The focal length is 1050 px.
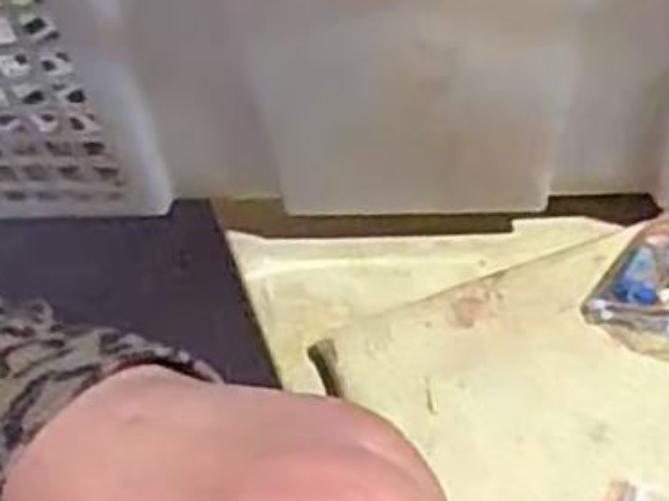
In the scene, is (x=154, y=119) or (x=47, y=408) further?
(x=154, y=119)

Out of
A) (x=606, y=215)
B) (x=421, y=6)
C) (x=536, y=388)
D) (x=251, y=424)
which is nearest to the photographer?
(x=251, y=424)

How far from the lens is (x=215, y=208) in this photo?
0.471 metres

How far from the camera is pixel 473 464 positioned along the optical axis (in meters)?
0.395

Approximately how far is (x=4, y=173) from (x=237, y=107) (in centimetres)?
10.7

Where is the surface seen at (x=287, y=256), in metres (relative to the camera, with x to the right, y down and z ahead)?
(-0.021, 0.003, 0.490)

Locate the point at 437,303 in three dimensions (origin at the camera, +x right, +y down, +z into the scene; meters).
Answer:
(0.044, 0.023, 0.446)

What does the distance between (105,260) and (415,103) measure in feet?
0.575

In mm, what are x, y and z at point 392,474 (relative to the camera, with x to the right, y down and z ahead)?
(14, 53, 246)

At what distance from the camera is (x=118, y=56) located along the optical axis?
38.6cm

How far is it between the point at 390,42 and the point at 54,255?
0.205 meters

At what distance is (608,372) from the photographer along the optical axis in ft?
1.362

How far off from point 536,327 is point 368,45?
0.137m

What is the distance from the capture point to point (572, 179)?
1.462 feet

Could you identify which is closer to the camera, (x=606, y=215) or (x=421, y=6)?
(x=421, y=6)

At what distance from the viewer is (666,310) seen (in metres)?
0.414

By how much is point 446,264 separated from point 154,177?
0.131 metres

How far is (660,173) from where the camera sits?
1.454ft

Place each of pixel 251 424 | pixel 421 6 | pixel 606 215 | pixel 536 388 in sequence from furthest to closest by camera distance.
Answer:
1. pixel 606 215
2. pixel 536 388
3. pixel 421 6
4. pixel 251 424

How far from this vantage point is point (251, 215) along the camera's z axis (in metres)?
0.475

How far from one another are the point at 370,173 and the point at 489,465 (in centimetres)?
13.3

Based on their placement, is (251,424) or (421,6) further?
(421,6)

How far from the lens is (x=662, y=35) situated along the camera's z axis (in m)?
0.371
